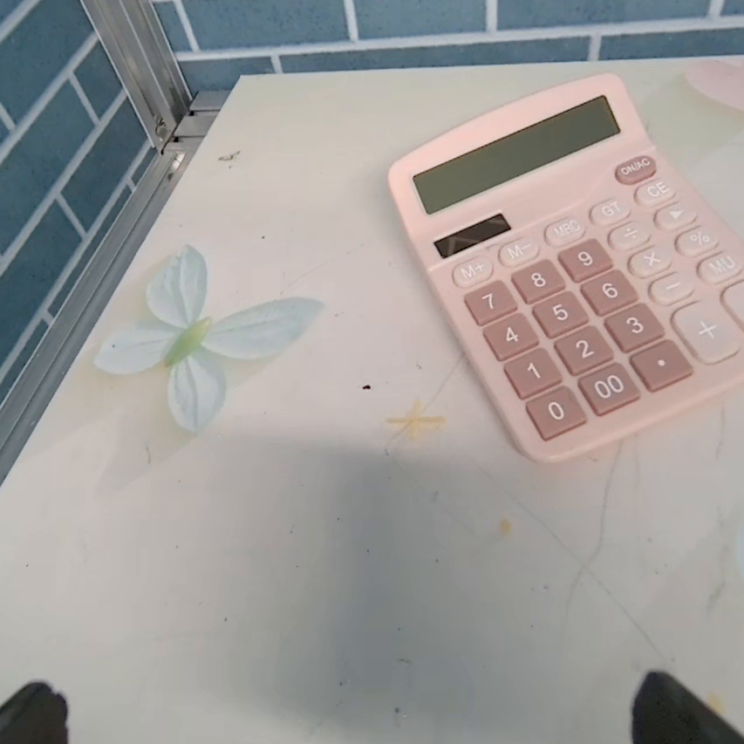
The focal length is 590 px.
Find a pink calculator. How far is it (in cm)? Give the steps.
Position in the image: (610, 303)
Opposite edges: (511, 103), (677, 412)
Size in pixels = sqrt((677 - 511)^2 + (412 - 103)^2) = 351 px
Real size: about 14.6 cm
Distance from the camera = focal length * real size / size in pixels = 590 * 14.6 / 351 = 24.5 cm
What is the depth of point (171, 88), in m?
0.45
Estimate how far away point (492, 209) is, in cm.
25.8
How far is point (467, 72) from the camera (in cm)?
36.8
